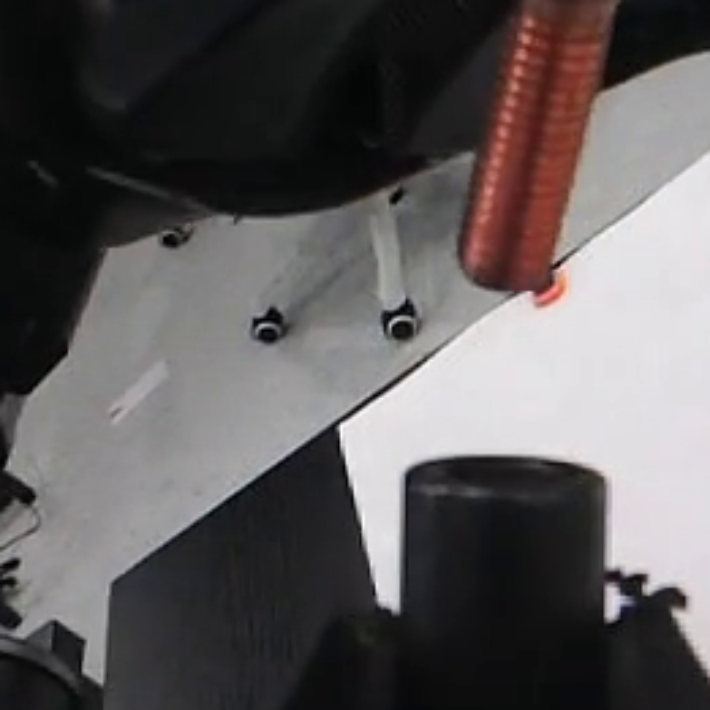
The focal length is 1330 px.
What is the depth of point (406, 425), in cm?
64.7
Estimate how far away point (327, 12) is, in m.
0.131
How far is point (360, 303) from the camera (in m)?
2.236
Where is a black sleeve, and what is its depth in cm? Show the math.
Location: (501, 545)
Endpoints: (399, 678), (603, 685)
Span in the image = sqrt((603 - 399)^2 + (685 - 678)^2) = 204 px
True span: about 1.6 cm
Depth = focal length * true span / span in the image = 1330 * 1.6 / 204 = 10.4 cm
